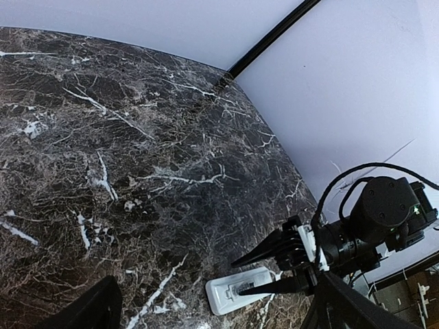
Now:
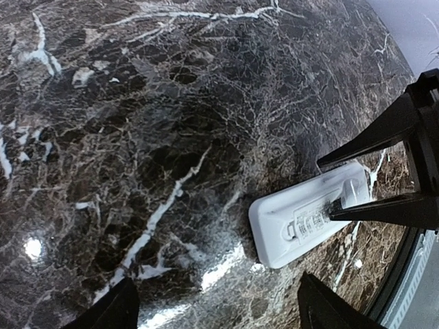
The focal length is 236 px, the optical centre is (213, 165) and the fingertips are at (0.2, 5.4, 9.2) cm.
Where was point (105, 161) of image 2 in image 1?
[141, 252]
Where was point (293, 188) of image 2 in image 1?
[227, 277]
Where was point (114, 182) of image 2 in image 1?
[145, 263]
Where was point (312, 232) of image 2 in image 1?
[239, 296]
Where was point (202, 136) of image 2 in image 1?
[184, 248]
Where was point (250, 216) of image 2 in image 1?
[206, 288]
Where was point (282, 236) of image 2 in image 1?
[223, 296]
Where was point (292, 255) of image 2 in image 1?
[229, 308]
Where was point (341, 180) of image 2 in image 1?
[253, 274]
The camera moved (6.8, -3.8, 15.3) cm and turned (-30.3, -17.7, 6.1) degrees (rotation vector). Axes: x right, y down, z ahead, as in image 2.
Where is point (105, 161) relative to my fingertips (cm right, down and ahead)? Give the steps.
Match in image 1: (141, 252)
Lens distortion: large, but it mostly cancels out here
Without the rotation = (141, 252) rotated by (30.3, 17.7, -6.1) degrees = (221, 124)
Parallax in x = 221 − 105 = 116 px
Pixels from centre = 221 − 213 = 8 px
Depth = (focal length × move right − pixels from centre × move ahead) / parallax = (236 × 6.8 − 8 × 15.3) / 116 = (1604.8 − 122.4) / 116 = 1482.4 / 116 = 12.8 cm
Right of the camera ≈ -6.3 cm
Down from the camera ≈ -0.2 cm
From the fingertips = (right, down, depth) − fingertips = (-6.3, -0.2, 12.8) − (0.2, 5.4, 9.2) = (-6.5, -5.6, 3.6) cm
Between the fingers? no
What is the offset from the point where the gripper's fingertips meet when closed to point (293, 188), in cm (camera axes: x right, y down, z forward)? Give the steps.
Match in image 1: (227, 277)
Lens distortion: too large to triangulate
Estimated depth ≈ 15.4 cm
Right of the camera ≈ 5.5 cm
Down from the camera ≈ 1.5 cm
From the fingertips = (right, down, depth) − fingertips = (5.5, 1.5, 15.4) − (0.2, 5.4, 9.2) = (5.3, -3.9, 6.2) cm
Between the fingers? no
